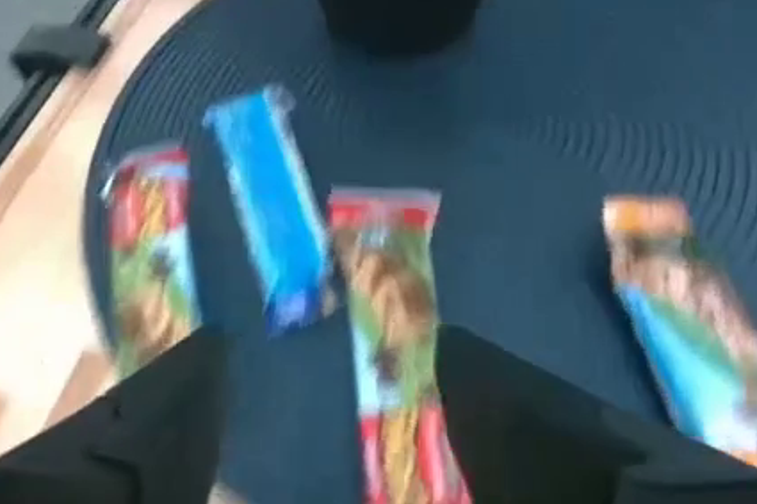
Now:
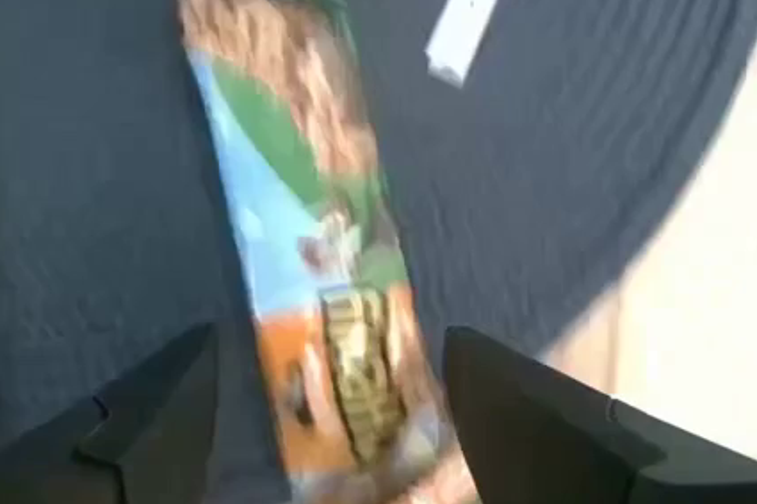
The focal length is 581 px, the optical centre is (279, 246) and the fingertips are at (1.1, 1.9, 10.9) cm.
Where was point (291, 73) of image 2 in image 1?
[699, 303]
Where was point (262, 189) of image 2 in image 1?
[694, 371]
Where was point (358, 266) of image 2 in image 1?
out of view
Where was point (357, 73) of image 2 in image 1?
[740, 305]
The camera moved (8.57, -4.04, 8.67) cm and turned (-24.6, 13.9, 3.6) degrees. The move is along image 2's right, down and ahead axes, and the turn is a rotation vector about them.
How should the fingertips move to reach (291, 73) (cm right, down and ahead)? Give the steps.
Same point in image 1: (699, 303)
Lens distortion: small
Corrected for the turn = (699, 303) rotated by (24.6, -13.9, -3.6) degrees = (524, 33)
Shift in x = 524 − 291 = 233 px
Pixels from centre = 524 − 279 = 245 px
Depth = (focal length × move right − pixels from centre × move ahead) / shift = (581 × 8.57 − 245 × 8.67) / 233 = (4979.17 − 2124.15) / 233 = 2855.02 / 233 = 12.3 cm
Right of the camera = (x − centre x) × depth / focal length = (291 − 279) × 12.3 / 581 = 0.3 cm
Down from the camera = (y − centre y) × depth / focal length = (73 − 246) × 12.3 / 581 = -3.7 cm
Offset = (right, down, depth) − fingertips = (0.3, -3.7, 12.3) − (1.1, 1.9, 10.9) = (-0.8, -5.6, 1.4) cm
Between the fingers? no
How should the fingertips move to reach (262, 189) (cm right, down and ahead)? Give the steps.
Same point in image 1: (694, 371)
Lens distortion: small
Corrected for the turn = (694, 371) rotated by (24.6, -13.9, -3.6) degrees = (510, 97)
Shift in x = 510 − 262 = 248 px
Pixels from centre = 510 − 279 = 231 px
Depth = (focal length × move right − pixels from centre × move ahead) / shift = (581 × 8.57 − 231 × 8.67) / 248 = (4979.17 − 2002.77) / 248 = 2976.4 / 248 = 12.0 cm
Right of the camera = (x − centre x) × depth / focal length = (262 − 279) × 12.0 / 581 = -0.4 cm
Down from the camera = (y − centre y) × depth / focal length = (189 − 246) × 12.0 / 581 = -1.2 cm
Offset = (right, down, depth) − fingertips = (-0.4, -1.2, 12.0) − (1.1, 1.9, 10.9) = (-1.5, -3.1, 1.1) cm
Between the fingers? no
